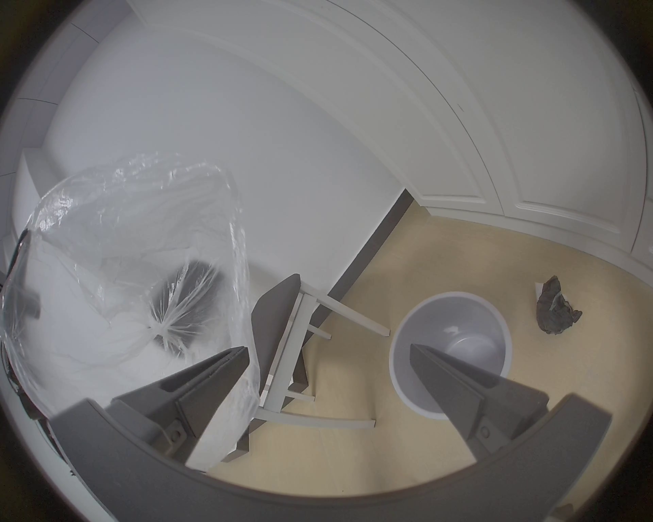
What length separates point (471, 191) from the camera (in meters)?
0.413

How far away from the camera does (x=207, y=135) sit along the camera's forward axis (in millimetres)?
592

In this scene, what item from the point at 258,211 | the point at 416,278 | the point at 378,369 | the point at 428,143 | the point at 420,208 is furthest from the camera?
the point at 420,208

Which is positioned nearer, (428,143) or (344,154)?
(428,143)

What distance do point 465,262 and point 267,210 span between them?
838mm

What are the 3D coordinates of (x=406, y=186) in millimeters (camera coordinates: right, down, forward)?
(344, -320, 670)

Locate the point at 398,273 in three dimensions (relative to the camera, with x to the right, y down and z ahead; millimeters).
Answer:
(331, 51, 762)

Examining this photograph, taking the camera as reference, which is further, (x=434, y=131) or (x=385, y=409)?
(x=385, y=409)

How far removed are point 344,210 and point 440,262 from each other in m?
0.508

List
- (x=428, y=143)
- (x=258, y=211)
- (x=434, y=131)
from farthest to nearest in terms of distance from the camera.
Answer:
(x=258, y=211)
(x=428, y=143)
(x=434, y=131)

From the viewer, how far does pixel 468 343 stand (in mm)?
373

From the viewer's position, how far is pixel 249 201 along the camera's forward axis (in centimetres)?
74.3

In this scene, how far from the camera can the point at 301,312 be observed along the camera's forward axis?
1.458 feet

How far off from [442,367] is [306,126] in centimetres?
93.8

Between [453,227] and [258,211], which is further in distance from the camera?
[258,211]

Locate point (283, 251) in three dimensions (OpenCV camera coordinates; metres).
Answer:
(-0.209, -0.050, 0.856)

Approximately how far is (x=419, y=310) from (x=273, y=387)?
35.7 cm

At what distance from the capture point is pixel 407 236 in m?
0.840

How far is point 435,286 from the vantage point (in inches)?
22.53

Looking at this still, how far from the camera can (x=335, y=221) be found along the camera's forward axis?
2.861ft

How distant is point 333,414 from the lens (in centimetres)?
58.5

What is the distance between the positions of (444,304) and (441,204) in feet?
1.552

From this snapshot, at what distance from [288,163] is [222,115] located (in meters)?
0.403
